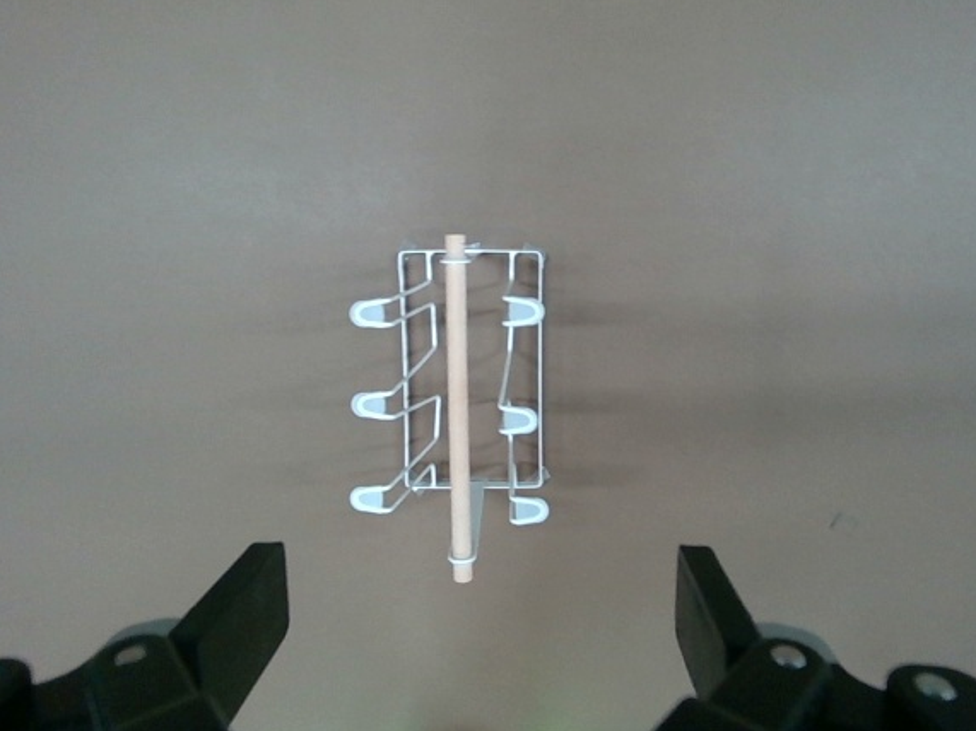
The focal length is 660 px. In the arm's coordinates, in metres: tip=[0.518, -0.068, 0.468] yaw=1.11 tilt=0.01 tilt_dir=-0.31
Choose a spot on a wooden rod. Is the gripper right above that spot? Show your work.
Wooden rod: pixel (455, 241)
Going straight down, the gripper lands at: (512, 351)
Error right in the picture: about -0.033 m
Error up in the picture: about 0.098 m
Picture right, in the arm's axes = (cos(yaw), sin(yaw)) = (cos(1.11), sin(1.11)) = (0.445, 0.896)
Picture up, in the arm's axes = (-sin(yaw), cos(yaw)) = (-0.896, 0.445)
Move = error right * picture right + error up * picture up = -0.033 * (0.445, 0.896) + 0.098 * (-0.896, 0.445) = (-0.102, 0.014) m
Target = tip + move = (0.518, -0.068) + (-0.102, 0.014) = (0.416, -0.054) m
Length of the move = sqrt((-0.102)^2 + 0.014^2) = 0.103 m
Lined up (within 0.02 m)? 0.103 >= 0.02, so no
